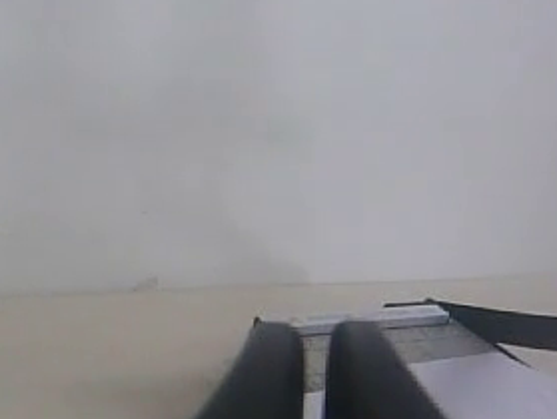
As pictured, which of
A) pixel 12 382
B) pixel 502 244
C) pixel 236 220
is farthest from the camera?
pixel 502 244

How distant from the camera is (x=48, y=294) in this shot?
0.733 metres

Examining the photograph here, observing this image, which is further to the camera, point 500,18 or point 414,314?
point 500,18

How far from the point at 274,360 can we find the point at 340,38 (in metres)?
0.687

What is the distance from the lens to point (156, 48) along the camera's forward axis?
2.304 ft

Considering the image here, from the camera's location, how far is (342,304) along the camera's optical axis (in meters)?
0.829

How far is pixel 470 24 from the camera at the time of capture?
0.827 metres

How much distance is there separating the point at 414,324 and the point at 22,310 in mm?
284

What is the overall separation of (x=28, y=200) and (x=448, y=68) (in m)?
0.374

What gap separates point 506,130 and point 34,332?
471 mm

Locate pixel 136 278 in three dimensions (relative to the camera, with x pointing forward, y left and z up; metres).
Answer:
(0.769, 0.112, -0.054)

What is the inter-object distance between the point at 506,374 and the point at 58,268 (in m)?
0.337

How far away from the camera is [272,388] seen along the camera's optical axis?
0.097 metres

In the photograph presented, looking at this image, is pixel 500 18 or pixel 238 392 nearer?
pixel 238 392

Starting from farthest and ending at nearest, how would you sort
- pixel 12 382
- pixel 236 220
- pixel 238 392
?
pixel 236 220, pixel 12 382, pixel 238 392

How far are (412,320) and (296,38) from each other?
237mm

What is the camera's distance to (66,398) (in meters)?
0.600

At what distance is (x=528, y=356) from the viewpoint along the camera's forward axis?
0.800 metres

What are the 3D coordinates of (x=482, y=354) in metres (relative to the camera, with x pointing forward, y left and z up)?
(0.688, -0.146, -0.103)

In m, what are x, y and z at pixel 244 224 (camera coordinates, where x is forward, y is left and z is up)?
(0.801, 0.028, -0.012)

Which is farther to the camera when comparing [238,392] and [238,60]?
[238,60]

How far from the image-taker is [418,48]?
2.663 ft

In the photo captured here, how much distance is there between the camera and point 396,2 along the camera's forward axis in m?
0.782
